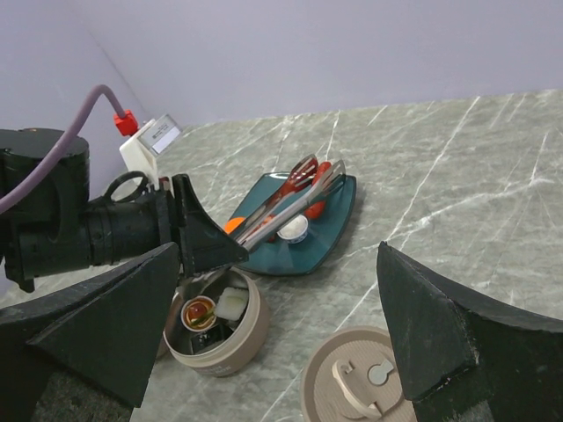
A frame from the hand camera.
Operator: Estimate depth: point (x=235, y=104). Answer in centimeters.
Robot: roughly 79 centimeters
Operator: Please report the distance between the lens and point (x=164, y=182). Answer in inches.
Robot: roughly 13 inches
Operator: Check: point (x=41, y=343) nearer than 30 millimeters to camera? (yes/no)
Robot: no
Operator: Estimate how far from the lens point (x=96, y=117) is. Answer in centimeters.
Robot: roughly 84 centimeters
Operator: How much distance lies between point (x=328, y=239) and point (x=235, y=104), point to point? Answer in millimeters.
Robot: roughly 483 millimeters
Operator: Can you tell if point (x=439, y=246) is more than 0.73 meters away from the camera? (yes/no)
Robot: no
